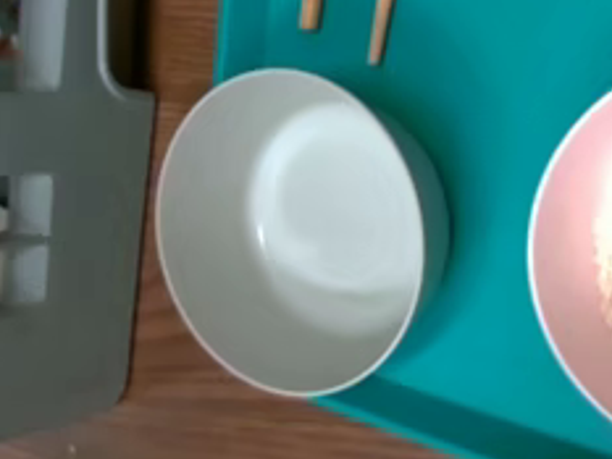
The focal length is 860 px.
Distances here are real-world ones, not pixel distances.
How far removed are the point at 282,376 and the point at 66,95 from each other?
0.495ft

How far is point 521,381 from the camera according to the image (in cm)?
31.8

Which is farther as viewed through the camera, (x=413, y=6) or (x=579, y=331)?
(x=413, y=6)

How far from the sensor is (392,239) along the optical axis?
33.5 centimetres

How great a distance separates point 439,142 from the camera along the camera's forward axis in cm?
32.5

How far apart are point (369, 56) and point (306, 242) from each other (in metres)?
0.082

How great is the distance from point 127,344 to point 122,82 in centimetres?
13.2

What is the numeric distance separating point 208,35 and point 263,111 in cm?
6.6

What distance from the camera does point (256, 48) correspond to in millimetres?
364

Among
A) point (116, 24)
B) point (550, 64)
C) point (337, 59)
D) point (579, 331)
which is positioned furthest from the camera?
point (116, 24)

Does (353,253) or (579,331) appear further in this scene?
(353,253)

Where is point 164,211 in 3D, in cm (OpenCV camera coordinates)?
(-5.6, -0.7, 34.4)

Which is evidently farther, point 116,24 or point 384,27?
point 116,24

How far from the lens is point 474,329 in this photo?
1.072 feet

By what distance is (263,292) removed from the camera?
14.33 inches

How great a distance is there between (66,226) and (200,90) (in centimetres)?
8.5

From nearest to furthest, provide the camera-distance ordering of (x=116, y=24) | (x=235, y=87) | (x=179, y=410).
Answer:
(x=235, y=87) < (x=116, y=24) < (x=179, y=410)

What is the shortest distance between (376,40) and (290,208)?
0.261ft

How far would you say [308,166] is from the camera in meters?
0.352

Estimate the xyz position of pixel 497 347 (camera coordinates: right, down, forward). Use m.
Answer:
(0.074, 0.045, 0.322)

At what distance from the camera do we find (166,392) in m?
0.429

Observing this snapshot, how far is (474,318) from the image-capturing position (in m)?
0.326

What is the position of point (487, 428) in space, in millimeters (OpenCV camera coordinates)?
(69, 76, 321)
